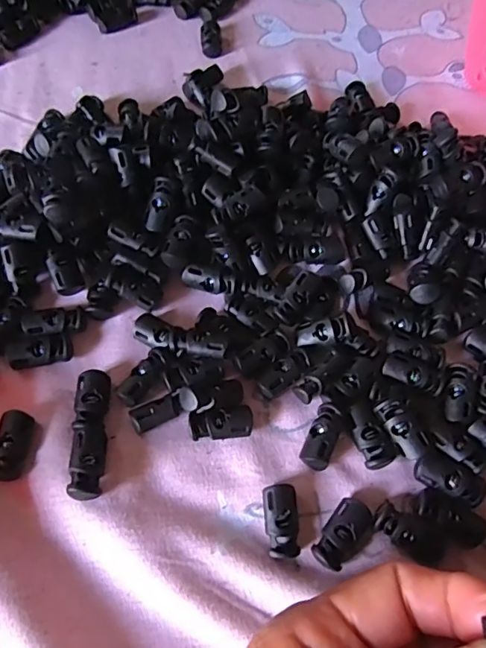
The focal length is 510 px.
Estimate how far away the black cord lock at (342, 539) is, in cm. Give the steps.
Endpoints: (365, 503), (324, 566)
Actual span: about 3.0 cm
Apparent span = sqrt((365 - 324)^2 + (566 - 503)^2) = 75 px
Depth = focal length * actual span / apparent span = 510 * 3.0 / 75 = 20.4 cm
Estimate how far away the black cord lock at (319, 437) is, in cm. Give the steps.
Endpoints: (334, 405), (308, 467)
Actual span: about 2.9 cm
Apparent span = sqrt((334 - 308)^2 + (467 - 405)^2) = 67 px
Depth = focal length * actual span / apparent span = 510 * 2.9 / 67 = 22.1 cm
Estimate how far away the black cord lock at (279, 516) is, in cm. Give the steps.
Endpoints: (278, 483), (284, 558)
Actual span: about 3.0 cm
Apparent span = sqrt((284 - 278)^2 + (558 - 483)^2) = 75 px
Depth = focal length * actual span / apparent span = 510 * 3.0 / 75 = 20.4 cm
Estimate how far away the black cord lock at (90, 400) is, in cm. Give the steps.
Endpoints: (95, 369), (90, 422)
Actual span: about 2.3 cm
Apparent span = sqrt((95 - 90)^2 + (422 - 369)^2) = 53 px
Depth = focal length * actual span / apparent span = 510 * 2.3 / 53 = 22.1 cm
